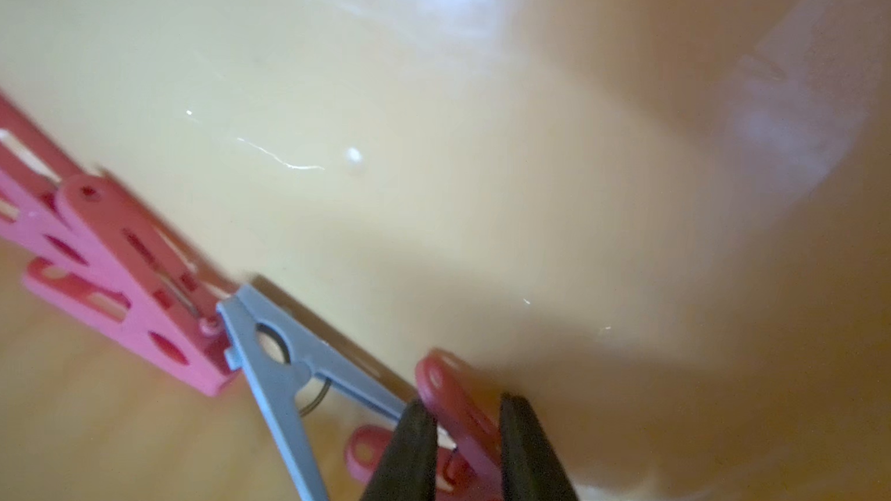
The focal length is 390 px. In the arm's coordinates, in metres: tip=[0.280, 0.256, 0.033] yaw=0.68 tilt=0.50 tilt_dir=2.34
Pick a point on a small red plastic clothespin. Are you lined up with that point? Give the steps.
Small red plastic clothespin: at (446, 370)
Spot straight below the gripper: (469, 422)
Gap right in the picture ≈ -0.006 m
Gap up in the picture ≈ 0.011 m
Picture right, in the arm's axes = (cos(yaw), sin(yaw)) = (cos(0.68), sin(0.68)) = (0.778, 0.629)
Picture up, in the arm's axes = (-sin(yaw), cos(yaw)) = (-0.629, 0.778)
Move = gap right × picture right + gap up × picture up = -0.006 × (0.778, 0.629) + 0.011 × (-0.629, 0.778) = (-0.012, 0.005) m
New position = tip + move = (0.280, 0.256) + (-0.012, 0.005) = (0.268, 0.261) m
Distance to move = √((-0.012)² + 0.005²) = 0.013 m
Lined up (within 0.02 m)? 0.013 < 0.02, so yes
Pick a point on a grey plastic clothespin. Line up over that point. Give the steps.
Grey plastic clothespin: at (276, 370)
Spot straight below the gripper: (469, 422)
Gap right in the picture ≈ -0.049 m
Gap up in the picture ≈ 0.010 m
Picture right, in the arm's axes = (cos(yaw), sin(yaw)) = (cos(0.68), sin(0.68)) = (0.778, 0.629)
Picture up, in the arm's axes = (-sin(yaw), cos(yaw)) = (-0.629, 0.778)
Move = gap right × picture right + gap up × picture up = -0.049 × (0.778, 0.629) + 0.010 × (-0.629, 0.778) = (-0.044, -0.023) m
New position = tip + move = (0.280, 0.256) + (-0.044, -0.023) = (0.236, 0.233) m
Distance to move = √((-0.044)² + (-0.023)²) = 0.050 m
Lined up already (within 0.02 m)? 0.050 ≥ 0.02, so no
